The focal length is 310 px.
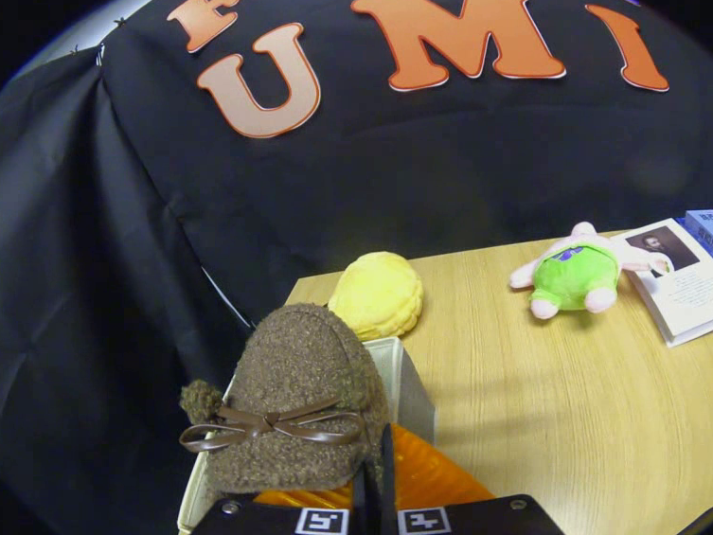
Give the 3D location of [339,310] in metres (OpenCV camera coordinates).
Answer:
(-0.027, 0.075, 0.476)

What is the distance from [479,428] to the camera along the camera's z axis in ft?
1.026

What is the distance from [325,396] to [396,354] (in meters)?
0.138

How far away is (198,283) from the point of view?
0.782 meters

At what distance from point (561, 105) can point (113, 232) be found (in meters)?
1.045

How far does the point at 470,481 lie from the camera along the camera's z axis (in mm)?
76

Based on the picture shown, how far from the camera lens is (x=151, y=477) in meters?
0.477

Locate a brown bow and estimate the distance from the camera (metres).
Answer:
[271,424], 0.111 metres

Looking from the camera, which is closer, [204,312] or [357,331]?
[357,331]

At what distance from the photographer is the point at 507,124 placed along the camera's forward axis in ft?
1.620

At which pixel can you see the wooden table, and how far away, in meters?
[613, 436], 0.214 meters

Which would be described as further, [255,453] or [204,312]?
[204,312]

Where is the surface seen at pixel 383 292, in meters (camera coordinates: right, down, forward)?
(0.040, 0.042, 0.462)

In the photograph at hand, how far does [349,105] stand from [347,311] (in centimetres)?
46.8

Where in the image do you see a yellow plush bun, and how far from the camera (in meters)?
(378, 296), 0.459 meters

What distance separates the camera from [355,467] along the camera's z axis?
9.2 centimetres

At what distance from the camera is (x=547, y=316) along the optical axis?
378mm

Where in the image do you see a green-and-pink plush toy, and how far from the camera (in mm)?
(573, 274), 343 mm

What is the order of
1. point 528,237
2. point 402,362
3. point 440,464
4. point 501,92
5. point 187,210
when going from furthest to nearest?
point 187,210, point 528,237, point 501,92, point 402,362, point 440,464

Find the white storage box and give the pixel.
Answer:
(414, 384)

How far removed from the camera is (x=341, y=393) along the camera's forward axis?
129 millimetres

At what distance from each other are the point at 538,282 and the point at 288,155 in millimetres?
594
